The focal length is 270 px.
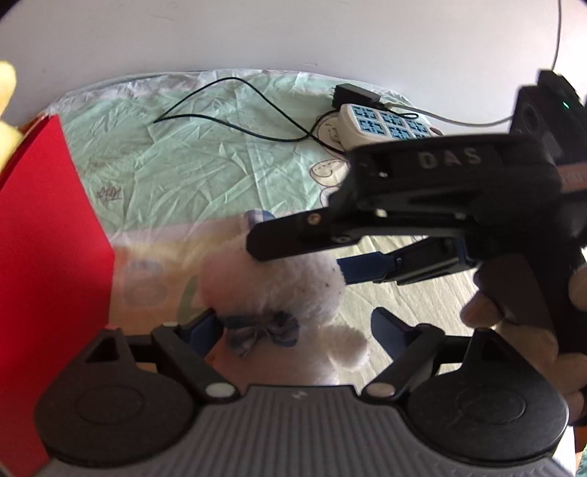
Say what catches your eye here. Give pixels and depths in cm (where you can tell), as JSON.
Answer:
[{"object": "white bunny", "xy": [272, 279], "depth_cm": 12.6}, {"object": "red container", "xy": [48, 235]}, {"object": "bedsheet", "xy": [206, 161], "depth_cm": 26.4}]

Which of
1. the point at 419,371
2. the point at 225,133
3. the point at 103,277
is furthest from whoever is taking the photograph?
the point at 225,133

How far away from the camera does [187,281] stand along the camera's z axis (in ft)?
0.61

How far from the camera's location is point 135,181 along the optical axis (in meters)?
0.23

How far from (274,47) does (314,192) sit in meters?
0.34

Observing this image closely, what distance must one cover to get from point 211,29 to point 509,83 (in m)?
0.73

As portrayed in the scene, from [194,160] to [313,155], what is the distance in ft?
0.43

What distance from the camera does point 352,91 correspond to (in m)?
0.36

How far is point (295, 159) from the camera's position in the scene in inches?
11.42

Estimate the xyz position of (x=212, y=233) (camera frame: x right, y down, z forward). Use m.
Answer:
(-0.073, -0.009, 0.215)

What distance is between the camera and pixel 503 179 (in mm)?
62

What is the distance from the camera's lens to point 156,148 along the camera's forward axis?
26.4 centimetres

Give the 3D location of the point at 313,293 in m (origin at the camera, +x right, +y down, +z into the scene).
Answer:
(0.005, 0.023, 0.126)

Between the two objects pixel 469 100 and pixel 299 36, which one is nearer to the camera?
pixel 299 36

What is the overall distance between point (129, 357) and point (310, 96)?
1.417 feet

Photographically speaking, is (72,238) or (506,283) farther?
(72,238)

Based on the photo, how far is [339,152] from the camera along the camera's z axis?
0.32m

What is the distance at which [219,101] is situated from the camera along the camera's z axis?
340 millimetres
